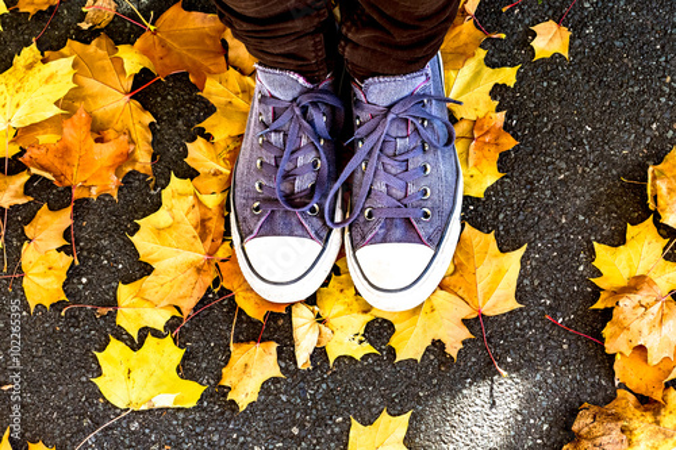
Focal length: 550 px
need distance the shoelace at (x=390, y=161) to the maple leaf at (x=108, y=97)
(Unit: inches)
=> The straight-line distance between the shoelace at (x=390, y=161) and the maple leaf at (x=108, y=97) is 12.1in.
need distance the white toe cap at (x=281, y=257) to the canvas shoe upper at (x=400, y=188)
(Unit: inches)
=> The straight-line distance between the white toe cap at (x=281, y=257) and the canvas shoe upper at (x=400, y=188) is 5.2in.
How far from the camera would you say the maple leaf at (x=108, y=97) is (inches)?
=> In camera coordinates, the maple leaf at (x=108, y=97) has a depth of 22.9in.
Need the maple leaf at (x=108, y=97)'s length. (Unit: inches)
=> Judging from the image, the maple leaf at (x=108, y=97) is about 6.4in long.
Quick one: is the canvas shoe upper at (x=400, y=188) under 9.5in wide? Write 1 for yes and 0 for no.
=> 1
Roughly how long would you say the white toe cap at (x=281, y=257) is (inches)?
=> The overall length of the white toe cap at (x=281, y=257) works out to 2.7in.
